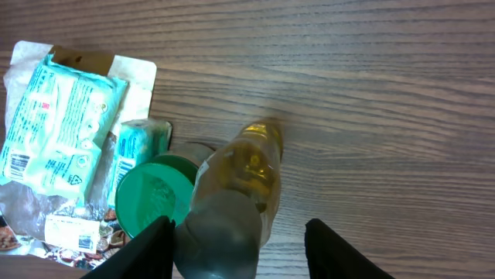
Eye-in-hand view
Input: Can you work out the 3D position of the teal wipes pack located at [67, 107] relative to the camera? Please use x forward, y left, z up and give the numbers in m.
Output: (0.223, 0.159, 0.028)
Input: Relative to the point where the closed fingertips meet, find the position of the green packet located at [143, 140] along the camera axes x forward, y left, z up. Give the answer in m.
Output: (0.111, 0.083, 0.033)
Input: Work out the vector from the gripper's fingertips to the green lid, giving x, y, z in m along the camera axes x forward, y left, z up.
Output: (0.078, 0.063, -0.004)
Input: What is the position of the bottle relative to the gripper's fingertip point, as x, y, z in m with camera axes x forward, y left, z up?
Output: (-0.014, 0.007, 0.004)
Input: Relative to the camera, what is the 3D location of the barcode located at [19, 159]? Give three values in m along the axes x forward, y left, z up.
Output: (0.219, 0.199, -0.018)
